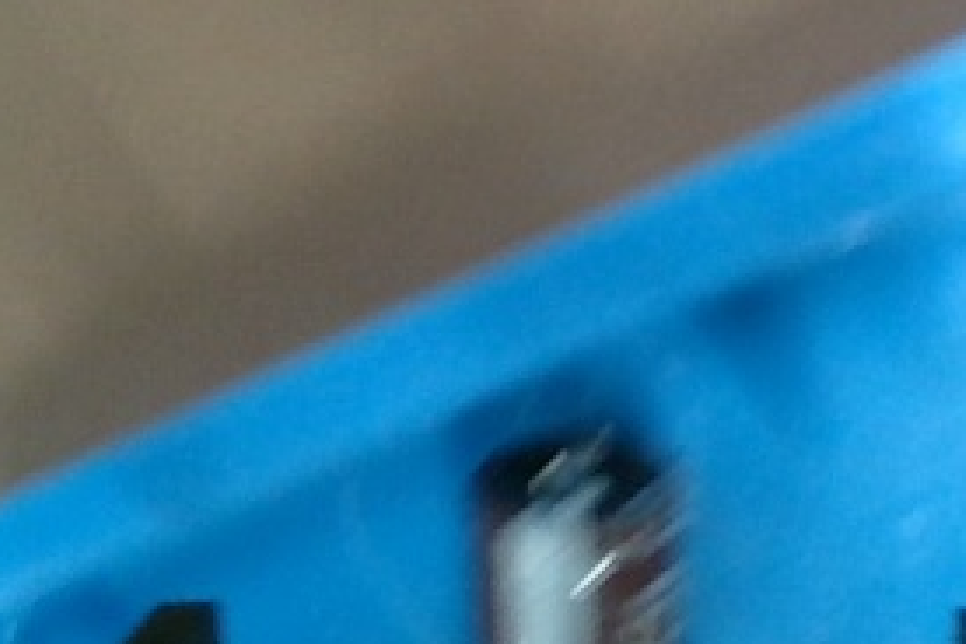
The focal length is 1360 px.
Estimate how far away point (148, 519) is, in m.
0.175
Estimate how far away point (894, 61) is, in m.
0.188
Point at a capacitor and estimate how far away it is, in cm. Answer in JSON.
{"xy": [586, 628], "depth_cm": 19.7}
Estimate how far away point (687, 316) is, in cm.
19.5
